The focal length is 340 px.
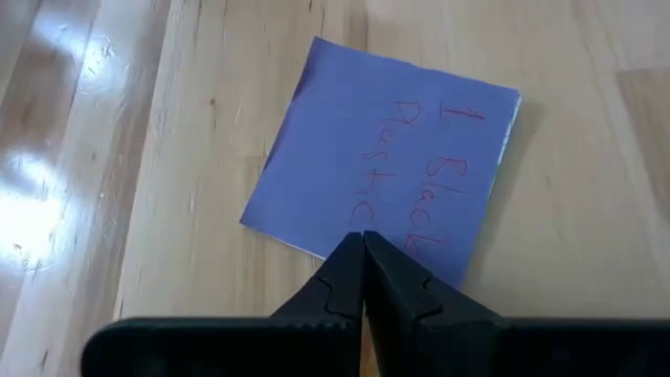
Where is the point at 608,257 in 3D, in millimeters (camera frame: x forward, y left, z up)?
(102, -82, -20)

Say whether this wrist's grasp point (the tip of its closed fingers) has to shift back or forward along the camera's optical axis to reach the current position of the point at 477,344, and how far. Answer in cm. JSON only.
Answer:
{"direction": "back", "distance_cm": 6.9}

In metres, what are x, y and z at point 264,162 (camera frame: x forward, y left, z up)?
(0.132, 0.028, 0.011)

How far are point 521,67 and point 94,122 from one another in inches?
7.22

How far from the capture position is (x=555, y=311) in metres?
0.100

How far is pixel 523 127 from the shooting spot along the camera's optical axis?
0.118 m

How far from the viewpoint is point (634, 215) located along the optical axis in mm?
104

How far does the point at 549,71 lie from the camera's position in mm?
123

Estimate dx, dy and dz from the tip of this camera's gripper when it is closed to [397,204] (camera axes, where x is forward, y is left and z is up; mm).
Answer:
(4, -10, 15)

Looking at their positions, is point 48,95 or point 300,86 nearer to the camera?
point 300,86

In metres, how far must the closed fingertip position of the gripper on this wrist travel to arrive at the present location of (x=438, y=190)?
0.030

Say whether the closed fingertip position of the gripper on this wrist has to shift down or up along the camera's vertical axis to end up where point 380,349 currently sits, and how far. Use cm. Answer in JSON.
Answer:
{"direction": "down", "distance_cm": 2.1}

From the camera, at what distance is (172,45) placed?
0.525 feet

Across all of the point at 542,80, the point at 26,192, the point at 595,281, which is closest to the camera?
the point at 595,281

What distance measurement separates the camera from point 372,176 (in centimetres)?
11.9

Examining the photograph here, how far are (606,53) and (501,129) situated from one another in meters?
0.051

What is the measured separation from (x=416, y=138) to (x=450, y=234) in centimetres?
3.5

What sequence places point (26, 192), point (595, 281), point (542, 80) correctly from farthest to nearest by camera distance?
point (26, 192)
point (542, 80)
point (595, 281)

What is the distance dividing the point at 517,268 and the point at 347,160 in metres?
0.066

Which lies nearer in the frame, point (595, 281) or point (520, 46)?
point (595, 281)

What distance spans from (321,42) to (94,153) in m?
0.112

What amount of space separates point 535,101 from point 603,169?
32 mm

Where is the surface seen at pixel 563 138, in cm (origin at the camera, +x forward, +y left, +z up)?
(11.5, -7.7, 1.8)

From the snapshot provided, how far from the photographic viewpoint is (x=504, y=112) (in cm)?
11.4

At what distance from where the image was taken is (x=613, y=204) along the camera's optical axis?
0.347 feet

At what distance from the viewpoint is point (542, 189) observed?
11.1cm

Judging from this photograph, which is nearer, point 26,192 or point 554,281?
point 554,281
